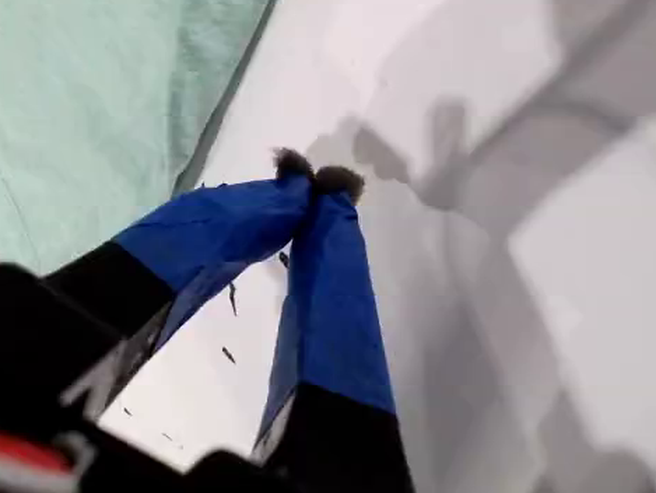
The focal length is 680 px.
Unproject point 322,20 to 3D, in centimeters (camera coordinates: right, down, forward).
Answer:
(-0.1, -5.5, 16.9)

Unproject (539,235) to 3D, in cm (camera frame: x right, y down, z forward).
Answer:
(4.6, -0.2, 15.3)

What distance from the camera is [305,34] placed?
0.172 metres

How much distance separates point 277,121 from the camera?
7.32 inches

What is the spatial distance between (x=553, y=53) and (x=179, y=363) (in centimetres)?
16.0

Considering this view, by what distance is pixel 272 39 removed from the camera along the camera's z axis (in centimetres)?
17.9

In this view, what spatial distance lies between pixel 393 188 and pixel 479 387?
5.4 centimetres

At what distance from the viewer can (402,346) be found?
0.604 ft

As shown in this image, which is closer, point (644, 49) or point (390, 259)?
point (644, 49)

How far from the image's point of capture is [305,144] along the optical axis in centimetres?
18.2

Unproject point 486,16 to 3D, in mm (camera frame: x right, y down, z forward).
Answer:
(33, -48, 146)

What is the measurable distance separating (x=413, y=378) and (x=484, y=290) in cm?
3.5

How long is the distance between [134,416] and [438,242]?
0.154 m

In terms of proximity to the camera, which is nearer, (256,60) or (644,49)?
(644,49)

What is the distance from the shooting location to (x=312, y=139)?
0.181 meters

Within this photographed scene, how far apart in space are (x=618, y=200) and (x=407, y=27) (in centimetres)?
5.9

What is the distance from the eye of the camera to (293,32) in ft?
0.573

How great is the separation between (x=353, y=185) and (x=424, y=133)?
0.025m

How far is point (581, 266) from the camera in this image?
0.492ft

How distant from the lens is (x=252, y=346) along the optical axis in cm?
21.6

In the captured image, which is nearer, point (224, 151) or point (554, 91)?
point (554, 91)
